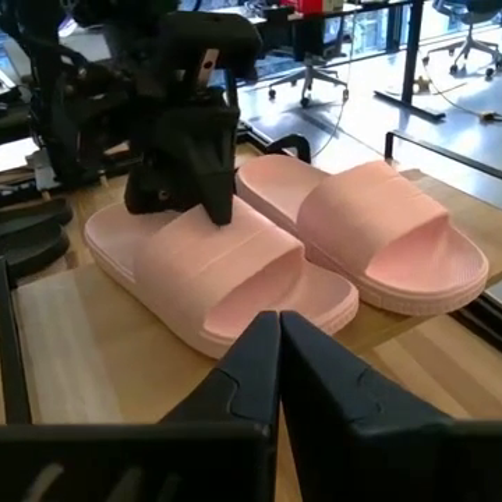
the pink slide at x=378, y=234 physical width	9.0 cm
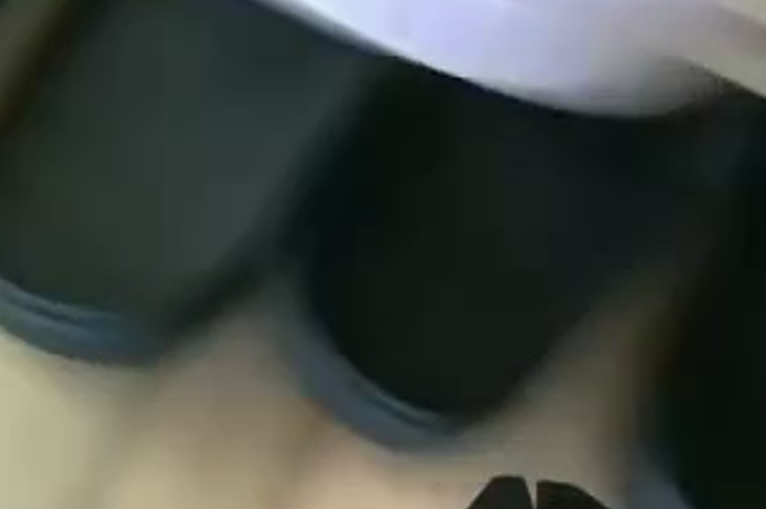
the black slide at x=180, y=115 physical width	7.7 cm
